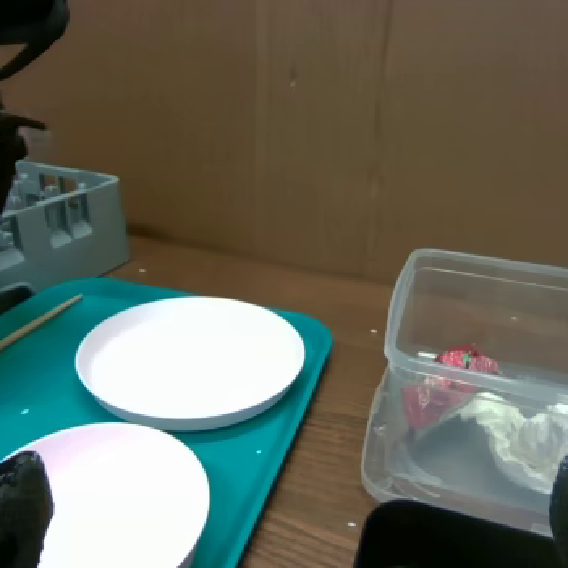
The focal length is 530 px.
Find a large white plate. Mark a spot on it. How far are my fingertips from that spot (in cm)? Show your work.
Where the fingertips would meet: pixel (296, 482), depth ≈ 9.5 cm
Large white plate: pixel (190, 363), depth ≈ 44.5 cm
Ahead = object depth - fingertip depth = 44.5 - 9.5 = 35.0 cm
Right of the fingertips ≈ -9.1 cm
Down from the fingertips ≈ 2.8 cm
Distance = sqrt(ahead^2 + right^2 + down^2) = sqrt(35.0^2 + (-9.1)^2 + 2.8^2) = 36.3 cm
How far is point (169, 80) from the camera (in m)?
0.64
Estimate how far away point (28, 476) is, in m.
0.09
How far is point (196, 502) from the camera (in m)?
0.29
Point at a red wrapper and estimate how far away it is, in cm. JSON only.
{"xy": [434, 397], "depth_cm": 30.2}
